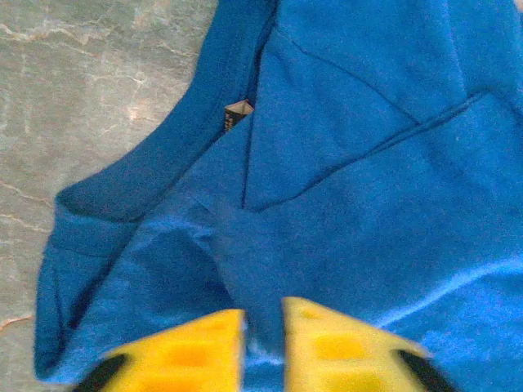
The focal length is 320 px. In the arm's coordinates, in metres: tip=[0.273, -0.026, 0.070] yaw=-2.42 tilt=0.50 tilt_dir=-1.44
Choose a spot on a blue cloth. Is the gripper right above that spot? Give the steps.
Blue cloth: pixel (364, 196)
Where the gripper would land: (239, 285)
Offset right in the image ≈ 0.057 m
Offset up in the image ≈ 0.033 m
Image right, in the arm's axes = (cos(yaw), sin(yaw)) = (cos(-2.42), sin(-2.42)) = (-0.751, -0.661)
Image up, in the arm's axes = (-sin(yaw), cos(yaw)) = (0.661, -0.751)
Move = offset right × image right + offset up × image up = 0.057 × (-0.751, -0.661) + 0.033 × (0.661, -0.751) = (-0.021, -0.062) m
Goal = tip + move = (0.273, -0.026) + (-0.021, -0.062) = (0.252, -0.088) m
Length of the move = √((-0.021)² + (-0.062)²) = 0.065 m
Lined up (within 0.02 m)? 0.065 ≥ 0.02, so no
